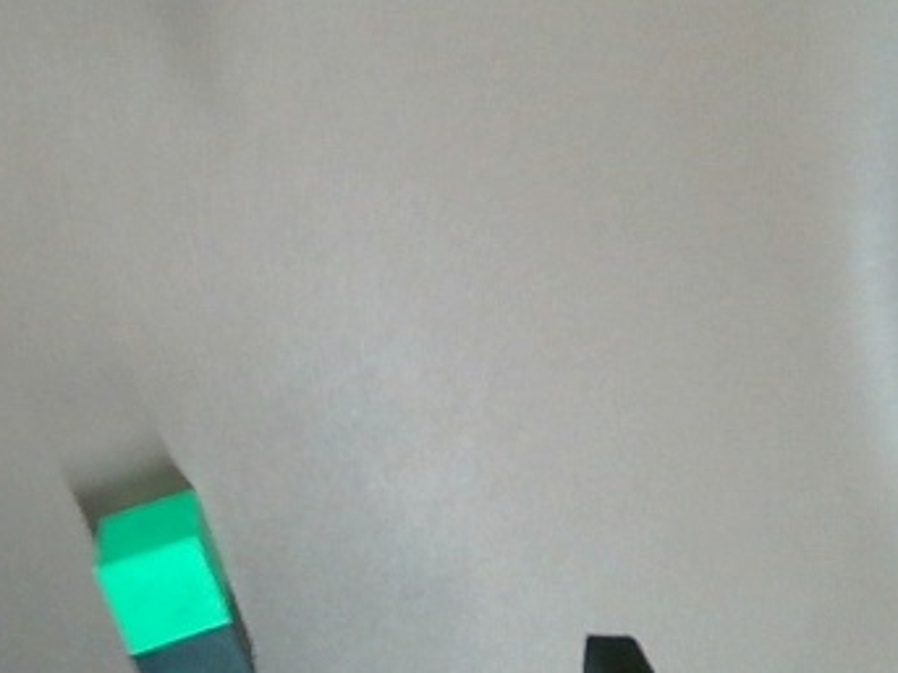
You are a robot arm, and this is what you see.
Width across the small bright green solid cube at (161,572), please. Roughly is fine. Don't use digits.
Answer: Four centimetres.
